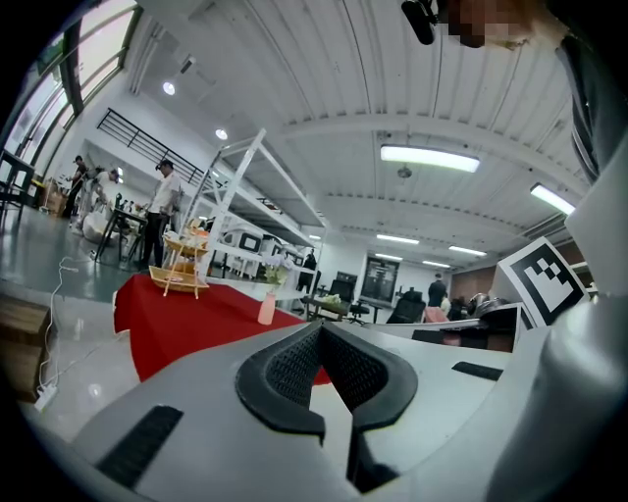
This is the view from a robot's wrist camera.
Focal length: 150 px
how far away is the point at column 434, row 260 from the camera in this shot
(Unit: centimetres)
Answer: 465.3
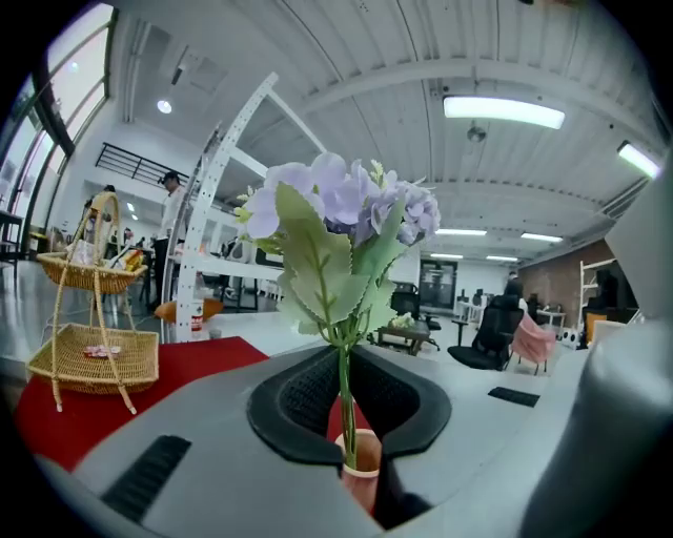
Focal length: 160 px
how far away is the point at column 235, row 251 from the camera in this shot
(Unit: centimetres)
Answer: 75.4
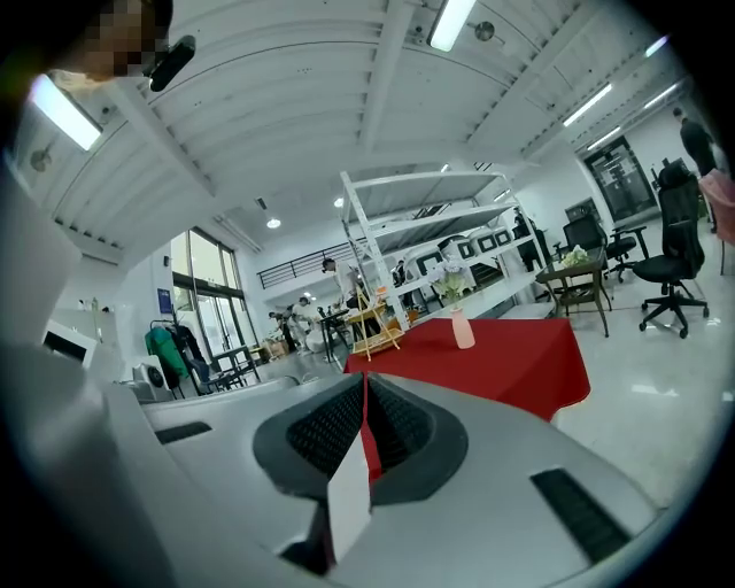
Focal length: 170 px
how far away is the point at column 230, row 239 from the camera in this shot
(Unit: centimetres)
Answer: 520.4
